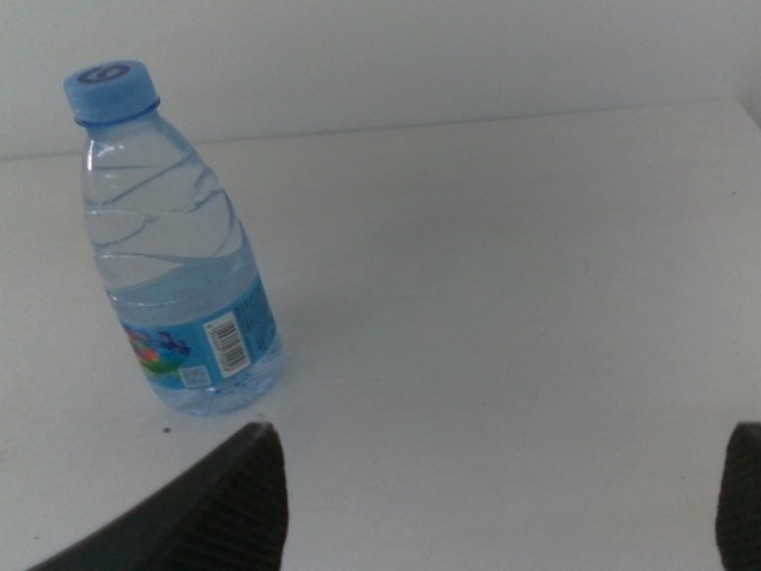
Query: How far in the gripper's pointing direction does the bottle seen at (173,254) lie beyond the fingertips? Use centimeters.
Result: Approx. 18.9 cm.
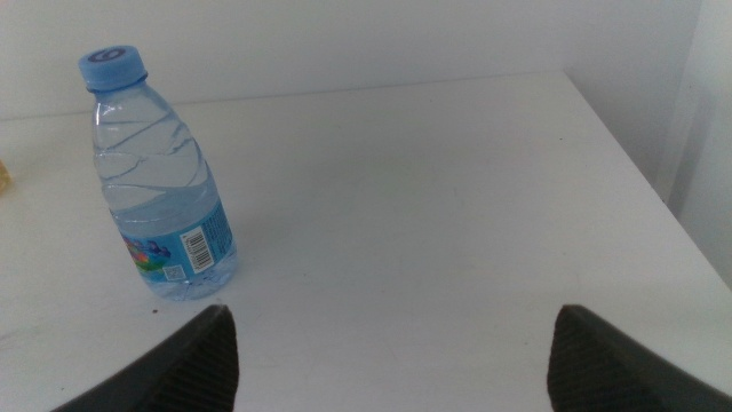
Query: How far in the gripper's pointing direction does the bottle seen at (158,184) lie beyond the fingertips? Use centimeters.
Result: Approx. 19.0 cm.
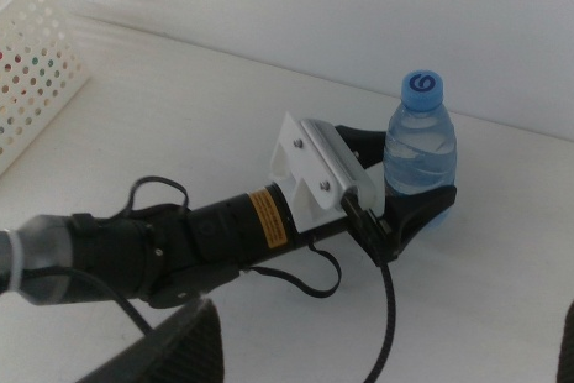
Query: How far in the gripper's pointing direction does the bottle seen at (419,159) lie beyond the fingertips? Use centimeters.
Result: Approx. 32.6 cm.
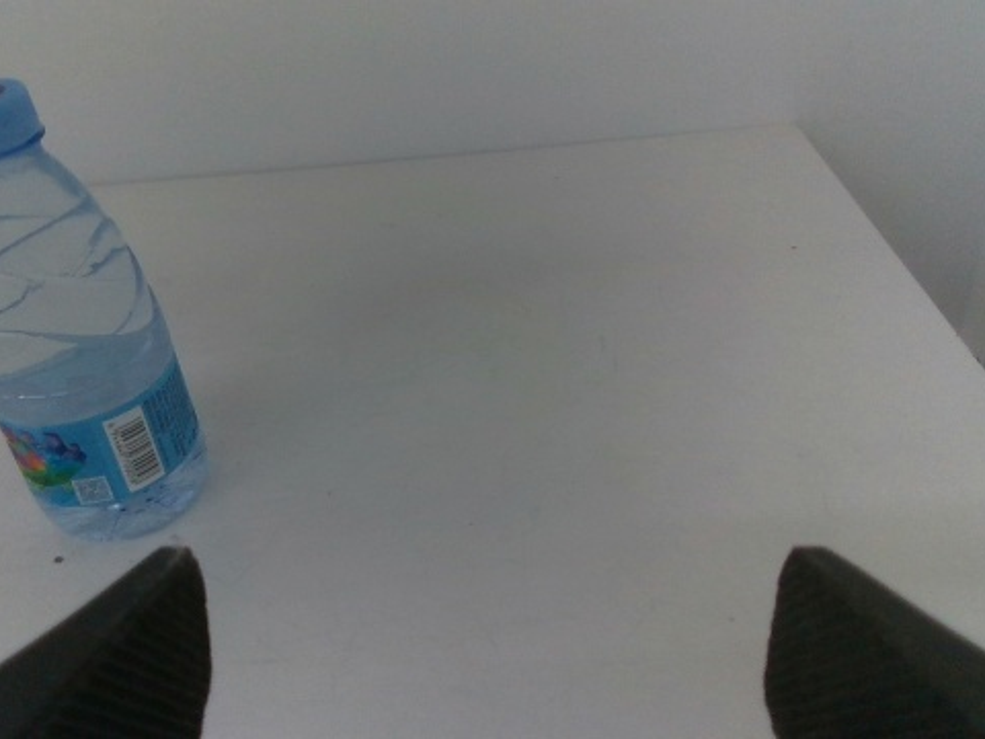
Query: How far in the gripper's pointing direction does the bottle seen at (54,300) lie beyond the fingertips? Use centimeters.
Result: Approx. 18.6 cm.
